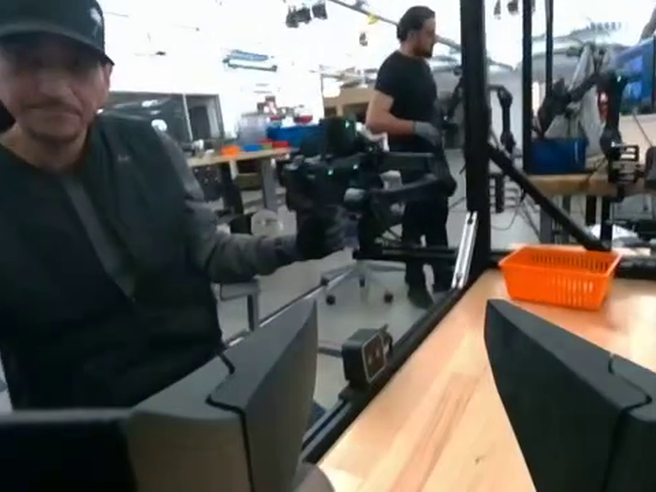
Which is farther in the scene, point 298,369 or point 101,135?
point 101,135

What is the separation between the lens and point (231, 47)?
4.568 meters

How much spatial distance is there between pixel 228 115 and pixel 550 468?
4918 millimetres

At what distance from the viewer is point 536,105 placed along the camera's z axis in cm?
201.6

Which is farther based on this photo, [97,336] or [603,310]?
[97,336]

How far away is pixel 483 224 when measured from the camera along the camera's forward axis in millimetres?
796

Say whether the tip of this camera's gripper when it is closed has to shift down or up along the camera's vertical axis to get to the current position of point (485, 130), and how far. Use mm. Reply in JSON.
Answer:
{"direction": "up", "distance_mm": 221}

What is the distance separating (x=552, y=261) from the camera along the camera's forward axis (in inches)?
27.34

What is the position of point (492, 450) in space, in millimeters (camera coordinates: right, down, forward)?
(140, 174, 365)

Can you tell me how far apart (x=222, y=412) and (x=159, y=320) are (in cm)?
83.9

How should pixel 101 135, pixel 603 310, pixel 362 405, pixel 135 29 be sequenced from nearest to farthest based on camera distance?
pixel 362 405, pixel 603 310, pixel 101 135, pixel 135 29

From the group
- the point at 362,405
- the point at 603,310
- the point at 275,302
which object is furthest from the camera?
the point at 275,302

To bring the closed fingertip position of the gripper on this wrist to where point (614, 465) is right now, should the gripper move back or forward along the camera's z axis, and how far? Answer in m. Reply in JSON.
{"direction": "back", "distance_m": 0.049}

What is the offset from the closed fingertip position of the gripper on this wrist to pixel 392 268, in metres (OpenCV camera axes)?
(0.483, 0.153, 3.265)

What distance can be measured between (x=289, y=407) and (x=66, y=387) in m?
0.868

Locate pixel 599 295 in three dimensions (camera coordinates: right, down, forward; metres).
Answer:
(0.374, 0.069, 0.578)

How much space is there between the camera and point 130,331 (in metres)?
0.810

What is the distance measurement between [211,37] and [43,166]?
4323 millimetres

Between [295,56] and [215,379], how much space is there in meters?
5.072

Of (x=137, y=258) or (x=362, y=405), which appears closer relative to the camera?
(x=362, y=405)

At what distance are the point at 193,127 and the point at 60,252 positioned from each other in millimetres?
4152

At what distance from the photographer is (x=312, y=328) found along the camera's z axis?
0.307ft

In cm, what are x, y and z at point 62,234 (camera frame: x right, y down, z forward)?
(-41.6, -1.8, 73.5)

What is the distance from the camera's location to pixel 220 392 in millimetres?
63

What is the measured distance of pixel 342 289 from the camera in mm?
3096

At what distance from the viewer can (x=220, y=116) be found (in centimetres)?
467.1

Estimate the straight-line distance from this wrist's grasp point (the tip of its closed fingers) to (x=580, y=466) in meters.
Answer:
0.048
